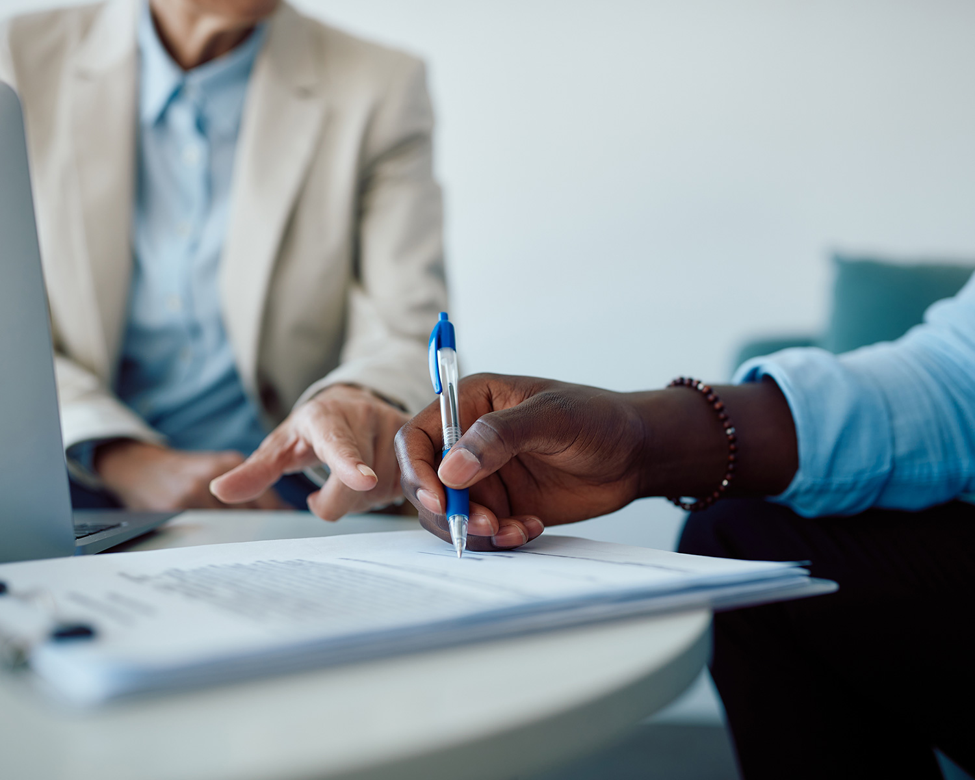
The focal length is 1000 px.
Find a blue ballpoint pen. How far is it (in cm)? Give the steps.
Pixel: (448, 420)
Endpoints: (441, 313), (460, 555)
Size in pixels = √((460 − 441)² + (555 − 313)²) = 243 px
Physical size ≈ 12.4 cm
Distance from the camera = focal length × physical size ÷ size in pixels = 1000 × 12.4 ÷ 243 = 51.0 cm
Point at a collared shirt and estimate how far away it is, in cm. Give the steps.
Pixel: (185, 249)
Endpoints: (146, 4), (185, 448)
Size in pixels = √((185 − 146)² + (448 − 4)²) = 446 px
Physical size ≈ 47.4 cm
Distance from the camera = focal length × physical size ÷ size in pixels = 1000 × 47.4 ÷ 446 = 106.3 cm
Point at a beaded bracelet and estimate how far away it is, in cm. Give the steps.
Pixel: (727, 433)
Endpoints: (709, 385), (711, 504)
Size in pixels = √((711 − 709)² + (504 − 385)²) = 119 px
Physical size ≈ 7.2 cm
Distance from the camera = focal length × physical size ÷ size in pixels = 1000 × 7.2 ÷ 119 = 60.5 cm
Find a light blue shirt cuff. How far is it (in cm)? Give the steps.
Pixel: (830, 430)
Endpoints: (799, 350), (861, 510)
Size in pixels = √((861 − 799)² + (510 − 350)²) = 172 px
Physical size ≈ 10.2 cm
Distance from the camera = focal length × physical size ÷ size in pixels = 1000 × 10.2 ÷ 172 = 59.3 cm
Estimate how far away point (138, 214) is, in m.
1.06
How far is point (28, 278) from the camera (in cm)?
46.2
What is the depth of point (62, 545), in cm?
48.1
